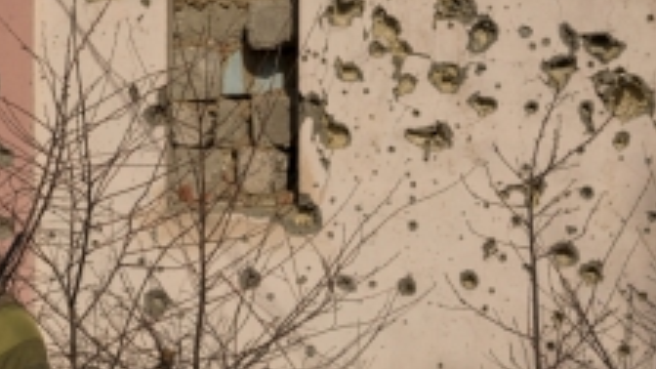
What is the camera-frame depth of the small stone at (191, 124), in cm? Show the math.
Edges: (171, 125), (216, 125)
Actual span across the view ≈ 18.0 cm
Span in the image = 216 - 171 = 45 px
Focal length ≈ 1430 px
Distance from the camera = focal length · actual span / span in the image = 1430 · 18.0 / 45 = 572.0 cm
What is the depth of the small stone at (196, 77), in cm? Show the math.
Edges: (196, 46), (196, 100)
Actual span across the view ≈ 21.8 cm
Span in the image = 100 - 46 = 54 px
Distance from the camera = focal length · actual span / span in the image = 1430 · 21.8 / 54 = 577.3 cm
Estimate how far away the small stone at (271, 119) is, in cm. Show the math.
Edges: (279, 90), (279, 148)
Actual span across the view ≈ 23.1 cm
Span in the image = 148 - 90 = 58 px
Distance from the camera = focal length · actual span / span in the image = 1430 · 23.1 / 58 = 569.5 cm
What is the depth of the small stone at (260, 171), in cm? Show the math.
Edges: (237, 171), (288, 171)
Actual span across the view ≈ 20.3 cm
Span in the image = 288 - 237 = 51 px
Distance from the camera = focal length · actual span / span in the image = 1430 · 20.3 / 51 = 569.2 cm
